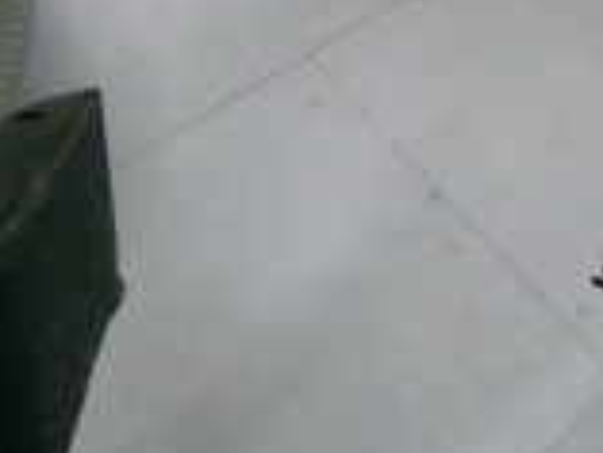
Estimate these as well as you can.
Operator: Tell me if the point at (40,239) is farther away than the point at (416,236). (yes/no)
Robot: No
Operator: What is the distance between the camera and the point at (458,316)?
Robot: 15.4 centimetres
Operator: What is the true 3D distance from the point at (508,405) to the point at (458,316)?
Robot: 1.8 centimetres
Operator: What margin of depth does the point at (382,40) have over the point at (508,405)?
Robot: 3.7 centimetres
